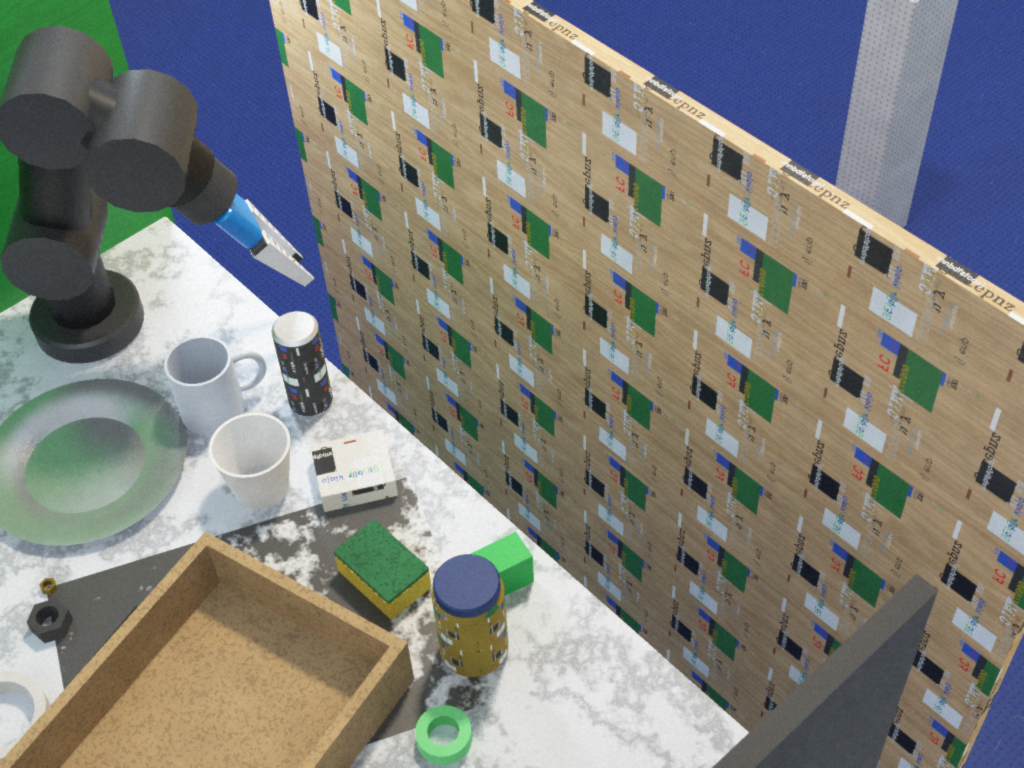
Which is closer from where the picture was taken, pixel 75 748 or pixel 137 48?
pixel 75 748

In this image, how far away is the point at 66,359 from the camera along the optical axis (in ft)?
5.859

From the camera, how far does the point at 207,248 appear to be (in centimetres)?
325.5

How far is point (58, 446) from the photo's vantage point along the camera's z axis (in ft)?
5.600

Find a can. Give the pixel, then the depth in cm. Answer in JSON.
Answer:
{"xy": [302, 363], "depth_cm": 164.7}

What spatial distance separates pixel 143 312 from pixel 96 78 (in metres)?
0.372

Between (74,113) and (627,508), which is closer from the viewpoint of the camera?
(74,113)

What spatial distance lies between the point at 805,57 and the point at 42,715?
2.739 meters

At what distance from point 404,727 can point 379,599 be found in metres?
0.140

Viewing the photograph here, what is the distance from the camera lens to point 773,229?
135.7cm

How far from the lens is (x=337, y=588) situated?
1.571 meters

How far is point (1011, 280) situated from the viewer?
309.5cm

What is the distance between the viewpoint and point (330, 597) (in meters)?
1.564

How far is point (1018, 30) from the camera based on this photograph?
3.638 m

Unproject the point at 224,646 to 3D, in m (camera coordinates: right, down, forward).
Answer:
(-0.302, 0.276, 1.527)

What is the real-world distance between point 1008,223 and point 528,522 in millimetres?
1561

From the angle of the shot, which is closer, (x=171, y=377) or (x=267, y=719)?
(x=267, y=719)

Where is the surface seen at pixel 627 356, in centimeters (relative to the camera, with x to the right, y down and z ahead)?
(13.5, -3.2, 170.0)
